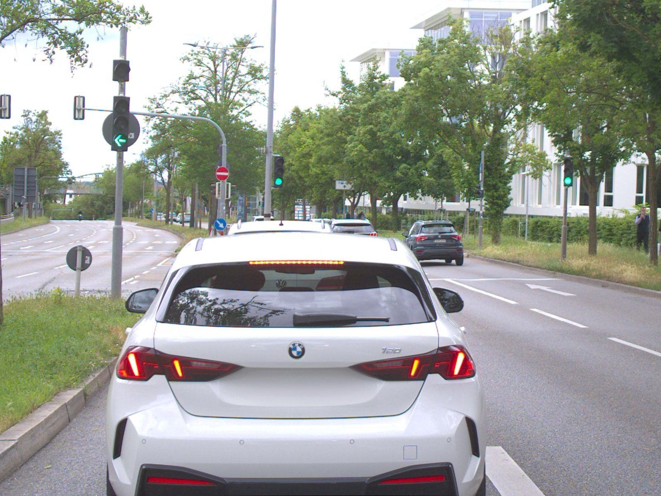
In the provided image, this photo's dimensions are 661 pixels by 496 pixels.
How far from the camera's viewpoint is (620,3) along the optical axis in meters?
31.3

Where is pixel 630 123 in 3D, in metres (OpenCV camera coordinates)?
(7.90, -3.25, 37.29)

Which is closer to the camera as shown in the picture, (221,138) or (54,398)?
(54,398)

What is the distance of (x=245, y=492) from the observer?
6126 mm

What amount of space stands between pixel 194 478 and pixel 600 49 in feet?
93.0

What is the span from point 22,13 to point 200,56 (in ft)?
206

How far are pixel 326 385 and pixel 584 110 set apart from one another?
3215 cm

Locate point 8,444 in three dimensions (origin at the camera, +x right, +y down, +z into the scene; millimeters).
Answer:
(-2028, 1228, 8903)

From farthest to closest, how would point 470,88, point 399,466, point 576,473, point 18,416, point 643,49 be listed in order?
point 470,88 → point 643,49 → point 18,416 → point 576,473 → point 399,466

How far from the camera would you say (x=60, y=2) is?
15541 millimetres

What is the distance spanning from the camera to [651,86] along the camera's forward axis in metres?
34.3

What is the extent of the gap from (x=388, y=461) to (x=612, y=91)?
3365 cm

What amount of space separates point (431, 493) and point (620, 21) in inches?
1068

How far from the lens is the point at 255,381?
618 centimetres

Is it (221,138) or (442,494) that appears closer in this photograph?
(442,494)

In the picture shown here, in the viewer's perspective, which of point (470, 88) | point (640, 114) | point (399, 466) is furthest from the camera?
point (470, 88)

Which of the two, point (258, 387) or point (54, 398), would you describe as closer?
point (258, 387)

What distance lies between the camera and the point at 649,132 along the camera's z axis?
36.4 m

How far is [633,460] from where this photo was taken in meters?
9.35

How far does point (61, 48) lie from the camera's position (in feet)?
49.2

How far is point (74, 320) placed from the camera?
17.6m

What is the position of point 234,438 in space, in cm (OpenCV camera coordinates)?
(-42, 82, 614)

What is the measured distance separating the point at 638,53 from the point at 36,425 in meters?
25.9
